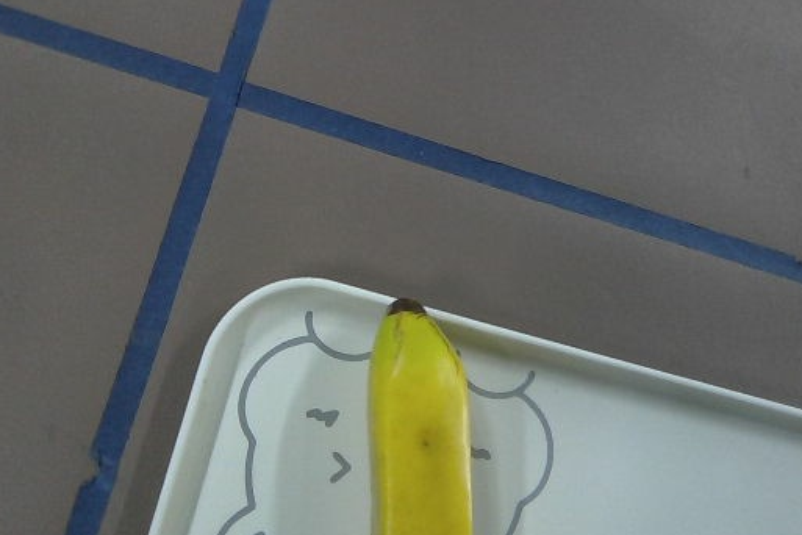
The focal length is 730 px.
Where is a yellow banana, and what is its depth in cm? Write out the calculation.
Position in the image: (418, 388)
Opposite edges: (371, 447), (470, 448)
Span in pixels = √((470 − 371)² + (448 − 447)²) = 99 px
Physical span ≈ 3.0 cm
Distance = focal length × physical span / span in pixels = 730 × 3.0 / 99 = 22.1 cm
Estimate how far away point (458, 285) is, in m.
0.267
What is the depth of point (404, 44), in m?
0.276
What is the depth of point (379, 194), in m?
0.266
